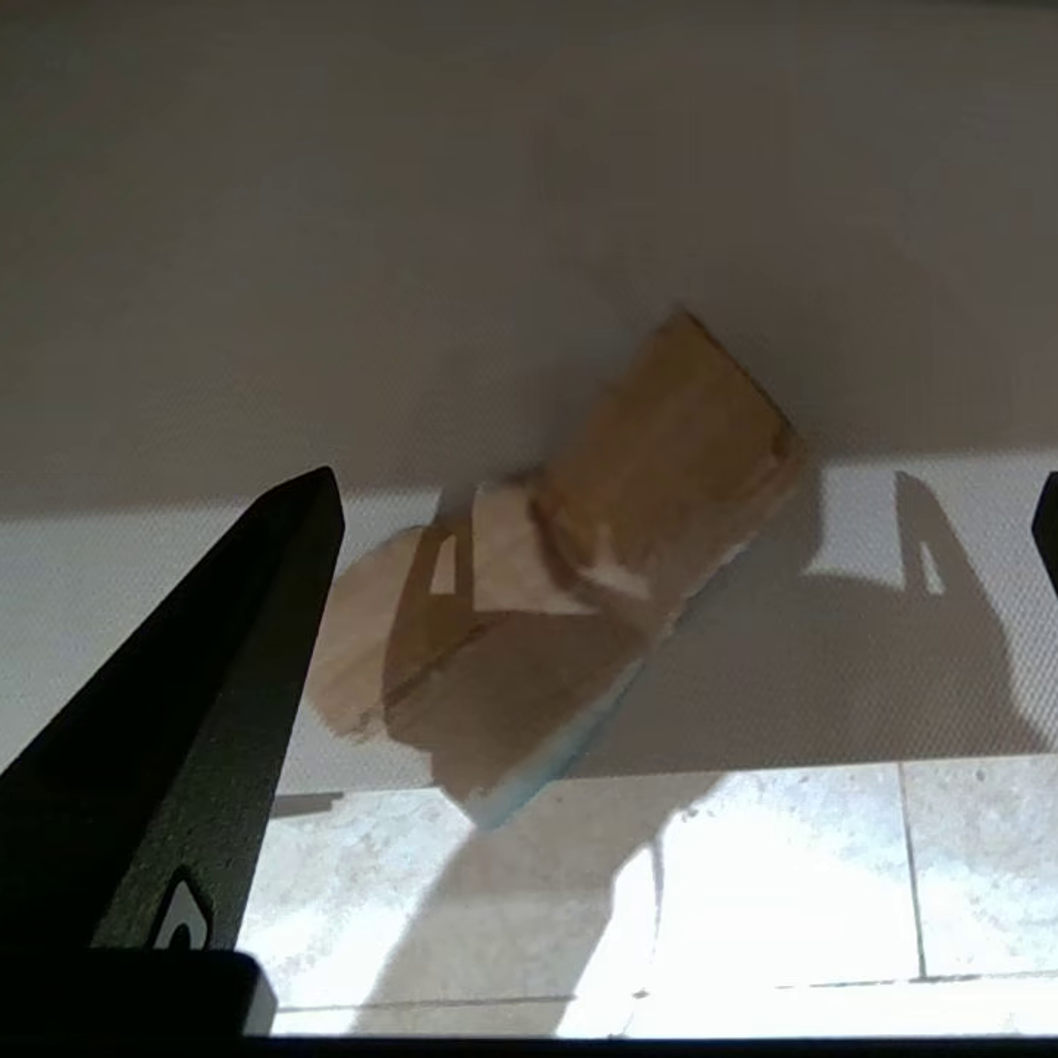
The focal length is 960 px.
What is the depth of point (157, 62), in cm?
22.8
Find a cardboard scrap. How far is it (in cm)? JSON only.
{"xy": [579, 573], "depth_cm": 19.8}
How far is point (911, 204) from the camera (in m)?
0.22
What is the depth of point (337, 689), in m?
0.20
